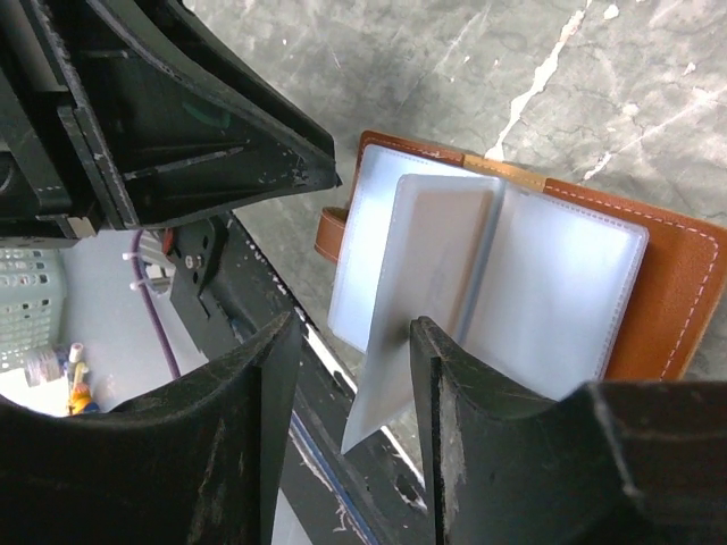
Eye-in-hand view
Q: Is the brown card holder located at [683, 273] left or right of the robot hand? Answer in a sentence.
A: Pretty sure it's right.
